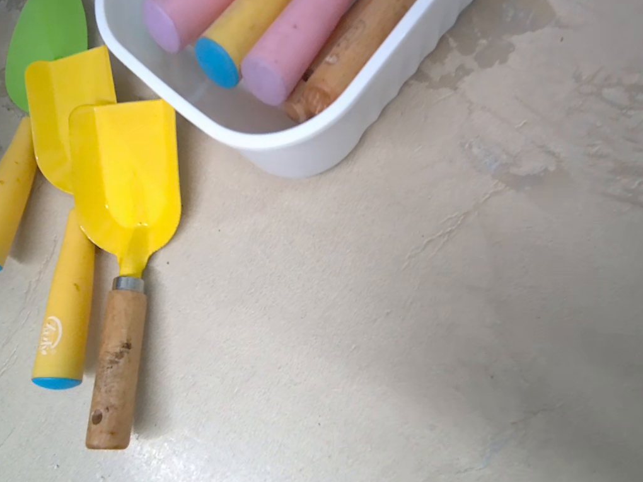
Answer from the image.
Question: Check the photo: how much farther is the point at 427,234 than the point at 266,79 (inches)? Number only.
Answer: 1.3

Question: Camera distance of the point at 312,43 (inches)? Number only.
Answer: 8.1

Question: When you look at this picture and think about how far things are from the camera, which would you say is nearer, the point at 323,63 or the point at 172,378?
Answer: point at 323,63

